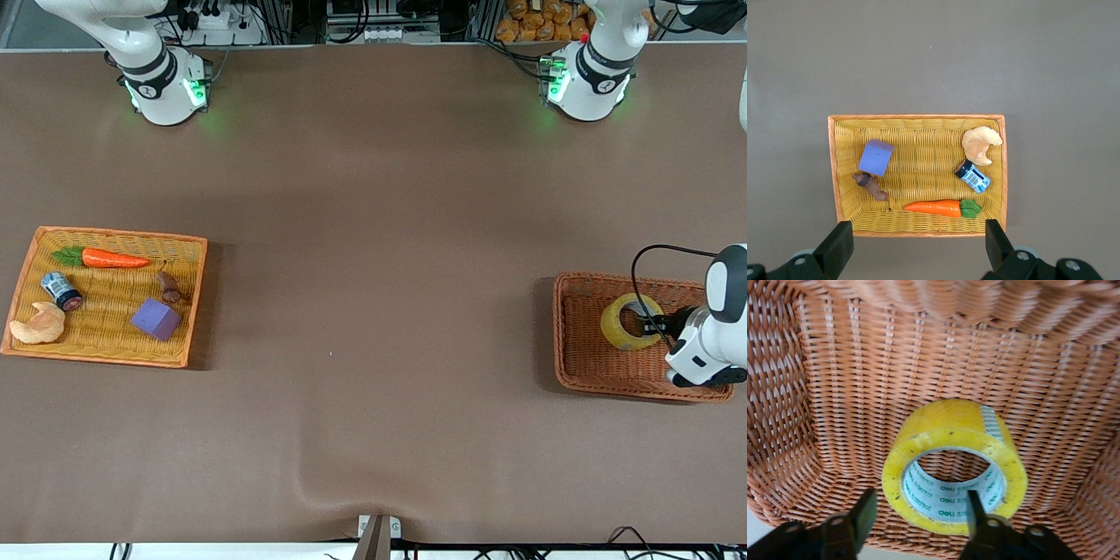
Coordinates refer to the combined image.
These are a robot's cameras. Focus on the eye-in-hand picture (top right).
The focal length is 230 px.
<question>How far must I push the gripper forward so the fingertips line up with the yellow basket near 840,174? Answer in cm. Digits only.</question>
<answer>35.1</answer>
<question>sideways offset the yellow basket near 840,174 vs gripper
Answer in cm. Digits only. Positive means left.</question>
<answer>20.4</answer>
